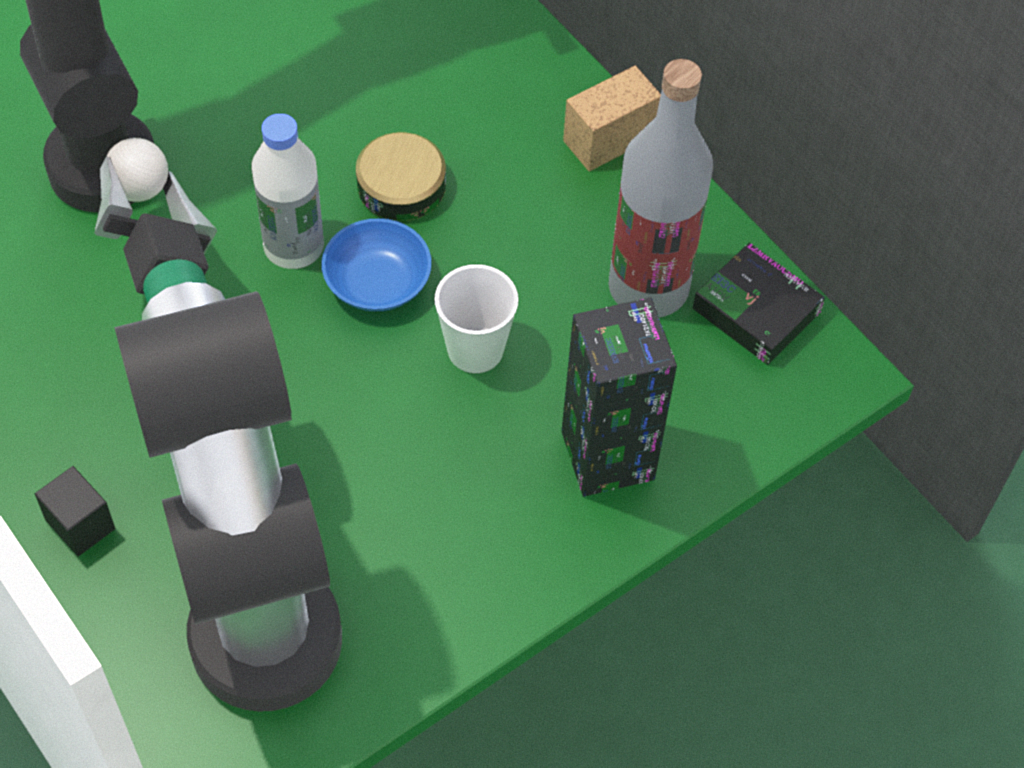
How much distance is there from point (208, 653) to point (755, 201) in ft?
3.445

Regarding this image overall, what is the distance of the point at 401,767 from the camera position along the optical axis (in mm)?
2163

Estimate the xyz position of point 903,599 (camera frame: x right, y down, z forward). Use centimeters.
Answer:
(46.9, 25.8, 228.7)

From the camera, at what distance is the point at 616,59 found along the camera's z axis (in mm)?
2436

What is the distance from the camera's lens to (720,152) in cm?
233.6

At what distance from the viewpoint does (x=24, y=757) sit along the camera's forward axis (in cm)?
215.7

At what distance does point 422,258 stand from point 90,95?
13.05 inches

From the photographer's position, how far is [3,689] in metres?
2.139

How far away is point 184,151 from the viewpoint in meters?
1.847

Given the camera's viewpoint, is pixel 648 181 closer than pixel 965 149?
Yes

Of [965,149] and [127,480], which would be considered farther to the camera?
[965,149]

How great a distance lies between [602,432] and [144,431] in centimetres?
41.7

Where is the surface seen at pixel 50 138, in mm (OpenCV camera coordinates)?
(-437, -233, 1807)

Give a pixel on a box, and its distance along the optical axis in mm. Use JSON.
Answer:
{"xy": [758, 303], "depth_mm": 1741}

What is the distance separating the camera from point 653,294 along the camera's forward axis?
1.730 m

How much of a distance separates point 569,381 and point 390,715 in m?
0.314

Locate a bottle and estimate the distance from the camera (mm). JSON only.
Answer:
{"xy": [287, 195], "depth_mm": 1683}

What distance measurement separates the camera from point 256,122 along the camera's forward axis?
1.868 metres

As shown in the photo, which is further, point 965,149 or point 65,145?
point 965,149
